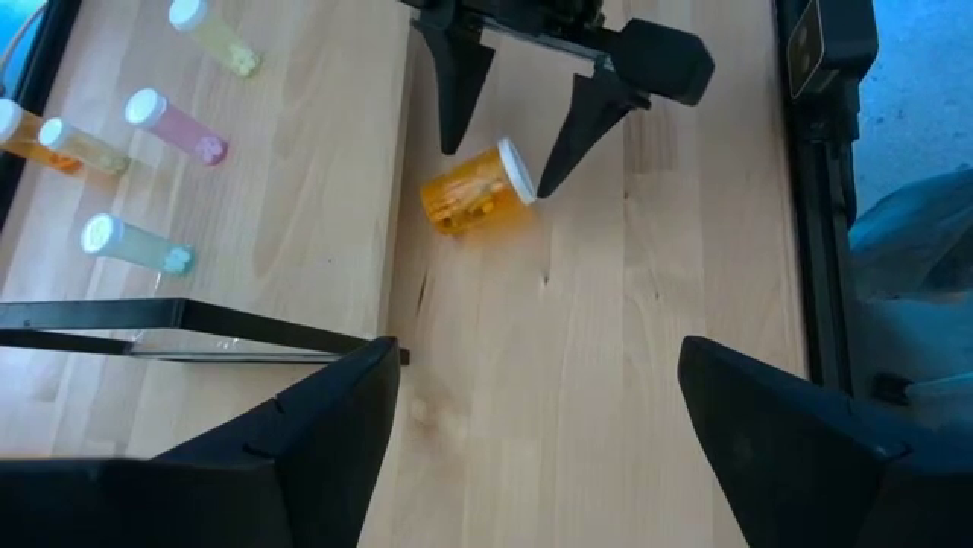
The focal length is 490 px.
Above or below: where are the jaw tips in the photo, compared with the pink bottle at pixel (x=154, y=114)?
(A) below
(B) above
A
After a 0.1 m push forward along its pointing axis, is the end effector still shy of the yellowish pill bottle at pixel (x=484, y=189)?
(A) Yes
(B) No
A
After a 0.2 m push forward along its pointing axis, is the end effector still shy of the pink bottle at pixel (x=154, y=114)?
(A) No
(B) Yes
B
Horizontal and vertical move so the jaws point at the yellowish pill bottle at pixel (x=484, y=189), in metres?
left: 0.015 m, up: 0.002 m
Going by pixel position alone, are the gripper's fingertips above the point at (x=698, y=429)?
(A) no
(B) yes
B
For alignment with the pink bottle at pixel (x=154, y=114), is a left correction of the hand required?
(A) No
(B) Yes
B
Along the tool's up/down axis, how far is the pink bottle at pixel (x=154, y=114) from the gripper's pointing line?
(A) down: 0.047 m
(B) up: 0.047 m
B
